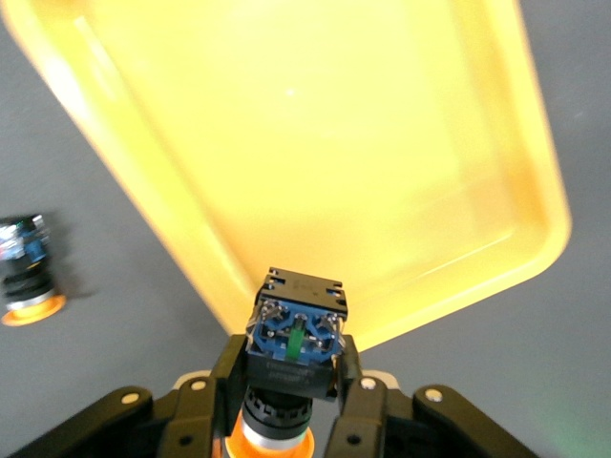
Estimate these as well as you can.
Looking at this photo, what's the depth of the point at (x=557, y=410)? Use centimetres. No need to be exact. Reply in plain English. In camera coordinates, the point at (x=557, y=410) has a depth of 37 centimeters.
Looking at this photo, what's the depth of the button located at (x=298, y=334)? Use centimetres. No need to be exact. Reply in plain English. In camera coordinates, the button located at (x=298, y=334) has a depth of 14 centimeters.
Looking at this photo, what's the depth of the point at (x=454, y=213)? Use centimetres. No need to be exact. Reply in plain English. In camera coordinates, the point at (x=454, y=213) has a depth of 29 centimeters.
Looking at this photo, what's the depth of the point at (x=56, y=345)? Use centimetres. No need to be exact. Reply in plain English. In camera coordinates, the point at (x=56, y=345) has a depth of 32 centimeters.
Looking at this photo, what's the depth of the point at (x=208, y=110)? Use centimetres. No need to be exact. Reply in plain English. In camera coordinates, the point at (x=208, y=110) has a depth of 25 centimeters.
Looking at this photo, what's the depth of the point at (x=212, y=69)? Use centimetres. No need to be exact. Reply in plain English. In camera coordinates, the point at (x=212, y=69) has a depth of 24 centimeters.
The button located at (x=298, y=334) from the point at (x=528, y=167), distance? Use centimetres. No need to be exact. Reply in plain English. The 3D distance between the button located at (x=298, y=334) and the point at (x=528, y=167) comes to 22 centimeters.
